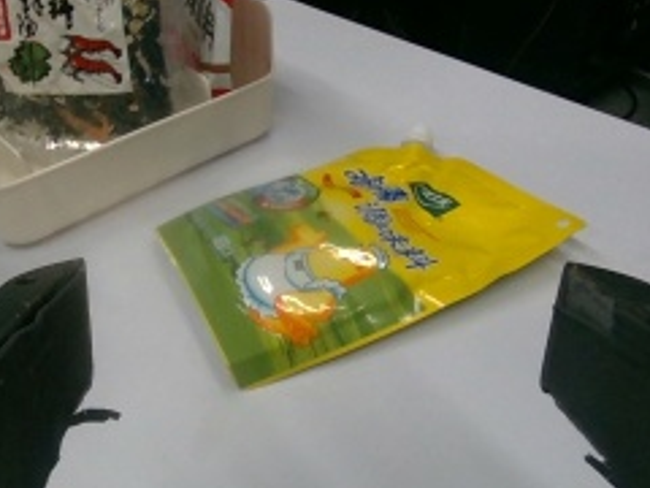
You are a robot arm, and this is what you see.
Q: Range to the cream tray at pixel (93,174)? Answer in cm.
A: The distance between the lens and the cream tray at pixel (93,174) is 35.2 centimetres.
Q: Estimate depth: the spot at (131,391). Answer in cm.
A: The spot at (131,391) is at a depth of 27.0 centimetres.
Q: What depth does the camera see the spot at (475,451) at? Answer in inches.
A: In camera coordinates, the spot at (475,451) has a depth of 9.8 inches.
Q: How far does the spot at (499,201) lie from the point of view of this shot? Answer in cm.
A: The distance between the lens and the spot at (499,201) is 35.7 centimetres.
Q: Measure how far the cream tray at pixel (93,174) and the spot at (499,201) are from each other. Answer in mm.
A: Between the cream tray at pixel (93,174) and the spot at (499,201), the distance is 244 millimetres.
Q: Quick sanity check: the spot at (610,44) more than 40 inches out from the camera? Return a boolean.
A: true
